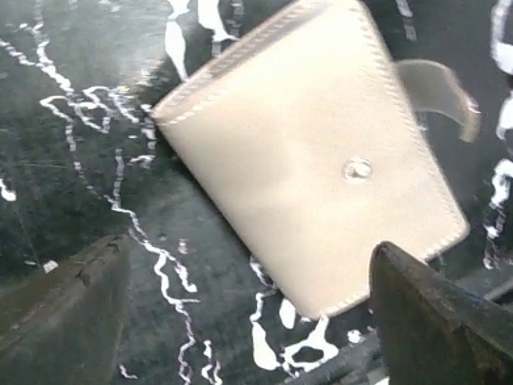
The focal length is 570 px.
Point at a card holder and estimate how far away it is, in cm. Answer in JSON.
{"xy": [287, 125], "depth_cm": 17.8}
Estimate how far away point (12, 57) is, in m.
0.162
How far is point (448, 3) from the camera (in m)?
0.228
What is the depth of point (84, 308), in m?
0.111
